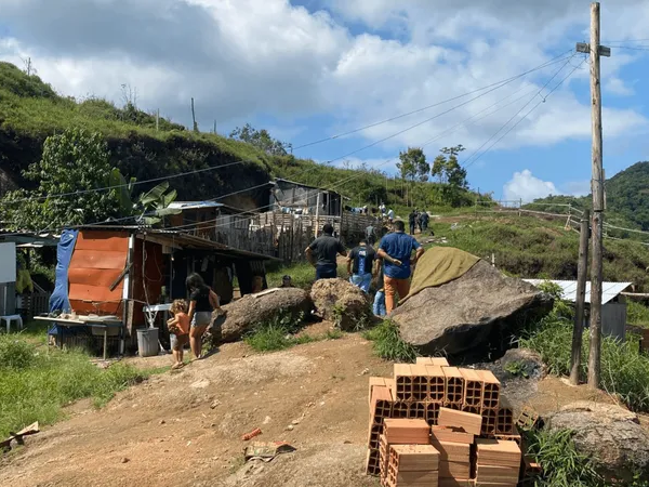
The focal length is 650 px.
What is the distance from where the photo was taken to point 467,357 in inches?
348

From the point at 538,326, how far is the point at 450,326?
130cm

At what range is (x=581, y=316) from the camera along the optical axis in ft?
26.5

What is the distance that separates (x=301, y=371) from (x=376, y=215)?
26091 mm

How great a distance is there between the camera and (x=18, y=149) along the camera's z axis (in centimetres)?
2749

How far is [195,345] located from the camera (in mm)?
10854

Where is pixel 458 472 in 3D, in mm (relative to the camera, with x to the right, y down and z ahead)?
(1102, 1887, 5329)

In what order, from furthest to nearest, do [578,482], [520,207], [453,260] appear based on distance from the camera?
[520,207]
[453,260]
[578,482]

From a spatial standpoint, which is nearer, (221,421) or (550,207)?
(221,421)

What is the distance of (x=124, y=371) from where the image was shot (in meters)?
10.3

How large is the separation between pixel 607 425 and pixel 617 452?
25 cm

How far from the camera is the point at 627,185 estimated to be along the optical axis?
74316 millimetres

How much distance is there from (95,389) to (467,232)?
25.6 metres

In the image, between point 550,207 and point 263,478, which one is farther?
point 550,207

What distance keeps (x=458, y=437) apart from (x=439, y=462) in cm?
26

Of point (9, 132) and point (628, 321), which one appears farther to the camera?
point (9, 132)

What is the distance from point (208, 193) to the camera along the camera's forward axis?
34486mm

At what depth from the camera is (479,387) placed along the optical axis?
5.54m

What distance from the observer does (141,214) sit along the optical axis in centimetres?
2124

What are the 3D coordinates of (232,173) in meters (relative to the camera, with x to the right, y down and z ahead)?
(-5.19, -3.92, 36.59)

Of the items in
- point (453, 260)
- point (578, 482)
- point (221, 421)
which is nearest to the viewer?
point (578, 482)

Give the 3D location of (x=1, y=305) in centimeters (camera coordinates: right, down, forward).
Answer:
(-833, 161, 1694)

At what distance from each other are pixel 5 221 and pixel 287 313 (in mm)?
14998
